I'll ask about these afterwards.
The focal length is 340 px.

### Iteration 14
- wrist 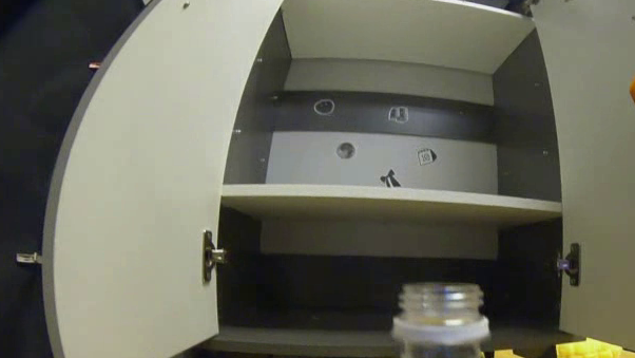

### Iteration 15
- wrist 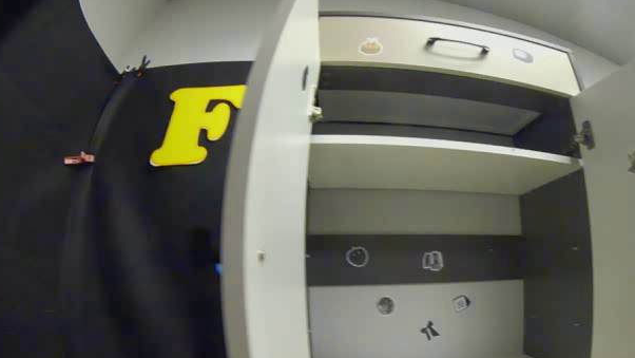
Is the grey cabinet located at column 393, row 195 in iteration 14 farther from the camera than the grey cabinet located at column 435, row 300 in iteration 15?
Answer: no
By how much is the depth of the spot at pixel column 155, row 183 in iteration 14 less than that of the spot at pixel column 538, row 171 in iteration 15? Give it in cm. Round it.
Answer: 25
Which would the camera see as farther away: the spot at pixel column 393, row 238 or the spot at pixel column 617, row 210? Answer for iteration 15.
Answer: spot at pixel column 393, row 238
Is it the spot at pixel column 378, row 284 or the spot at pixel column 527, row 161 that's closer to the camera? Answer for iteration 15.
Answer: spot at pixel column 527, row 161
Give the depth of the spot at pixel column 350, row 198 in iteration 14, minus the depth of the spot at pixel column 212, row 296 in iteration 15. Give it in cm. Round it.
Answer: -39
